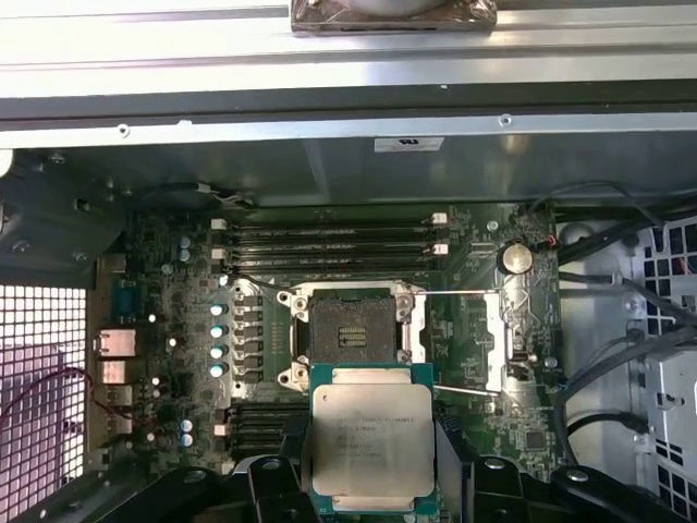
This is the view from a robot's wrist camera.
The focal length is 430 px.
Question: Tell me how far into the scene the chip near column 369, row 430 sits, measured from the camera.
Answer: 15.3 centimetres

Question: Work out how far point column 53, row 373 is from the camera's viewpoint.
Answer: 23.5 centimetres

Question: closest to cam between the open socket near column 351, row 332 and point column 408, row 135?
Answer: point column 408, row 135

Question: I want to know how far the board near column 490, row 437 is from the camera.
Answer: 29.0 centimetres

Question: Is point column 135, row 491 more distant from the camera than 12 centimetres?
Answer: yep

